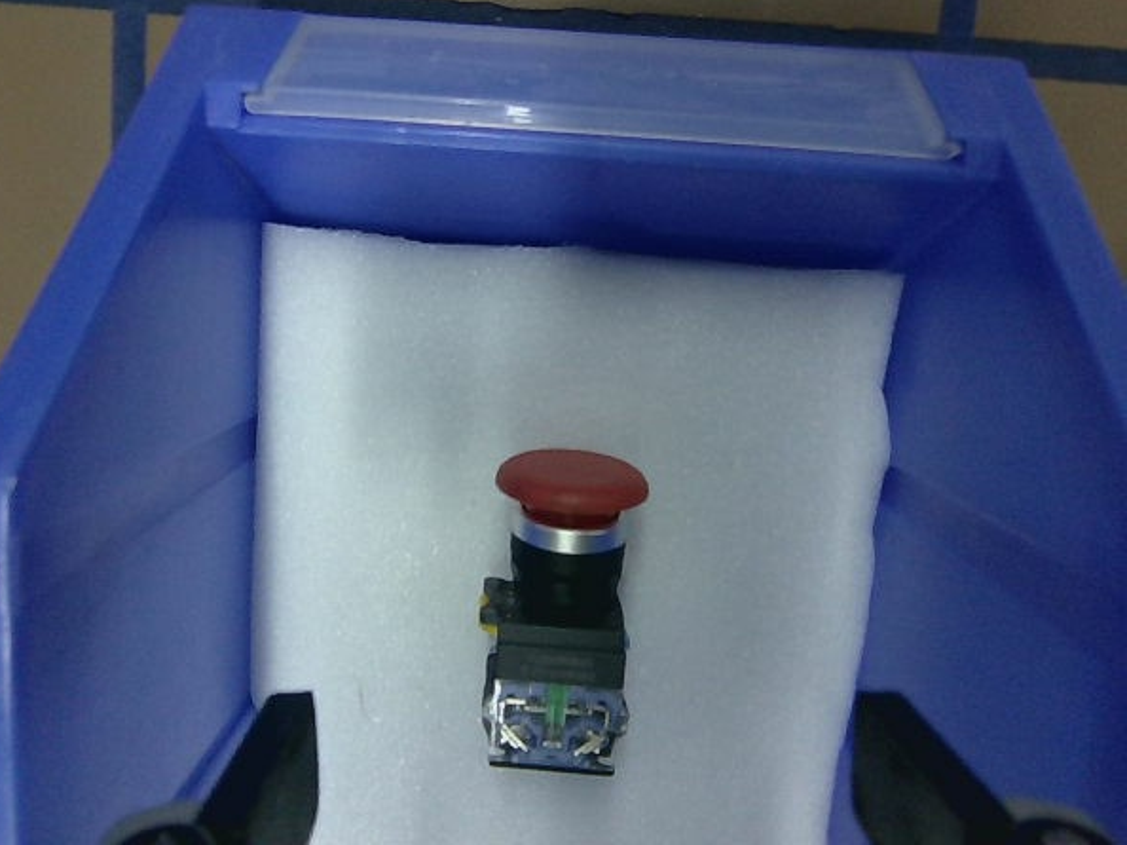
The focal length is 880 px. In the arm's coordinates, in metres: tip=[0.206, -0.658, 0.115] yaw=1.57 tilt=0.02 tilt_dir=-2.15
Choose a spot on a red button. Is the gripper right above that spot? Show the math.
Red button: at (568, 488)
Where the gripper would land: (579, 597)
Gap right in the picture ≈ -0.002 m
Gap up in the picture ≈ 0.029 m
Picture right, in the arm's axes = (cos(yaw), sin(yaw)) = (cos(1.57), sin(1.57)) = (0.001, 1.000)
Picture up, in the arm's axes = (-sin(yaw), cos(yaw)) = (-1.000, 0.001)
Move = gap right × picture right + gap up × picture up = -0.002 × (0.001, 1.000) + 0.029 × (-1.000, 0.001) = (-0.029, -0.002) m
Goal = tip + move = (0.206, -0.658) + (-0.029, -0.002) = (0.177, -0.660) m
Length of the move = √((-0.029)² + (-0.002)²) = 0.029 m
Lined up (within 0.02 m)? 0.029 ≥ 0.02, so no
